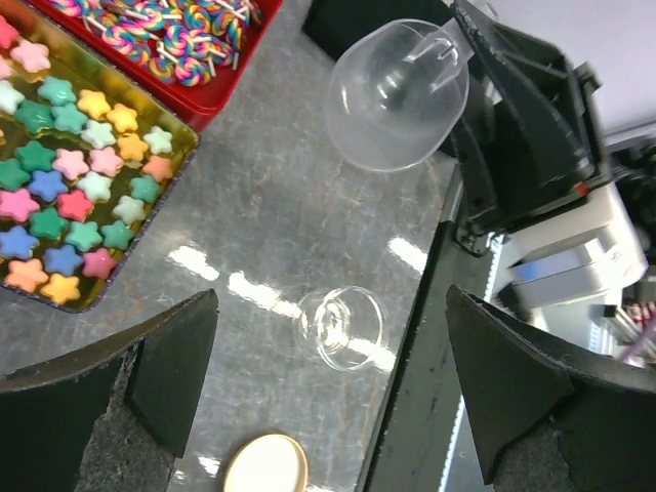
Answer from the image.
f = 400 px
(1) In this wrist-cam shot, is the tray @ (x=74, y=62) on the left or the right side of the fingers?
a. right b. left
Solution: b. left
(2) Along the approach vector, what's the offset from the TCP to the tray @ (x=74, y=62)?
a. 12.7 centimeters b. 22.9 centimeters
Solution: b. 22.9 centimeters
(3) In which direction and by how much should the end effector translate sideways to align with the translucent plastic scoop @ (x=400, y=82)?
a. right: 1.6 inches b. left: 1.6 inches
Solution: a. right: 1.6 inches
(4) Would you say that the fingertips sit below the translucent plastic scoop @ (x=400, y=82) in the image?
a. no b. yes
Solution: b. yes
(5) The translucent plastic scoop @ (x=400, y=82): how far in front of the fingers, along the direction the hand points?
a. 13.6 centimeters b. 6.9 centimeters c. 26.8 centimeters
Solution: a. 13.6 centimeters
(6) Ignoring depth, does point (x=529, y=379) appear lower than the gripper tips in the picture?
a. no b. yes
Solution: b. yes
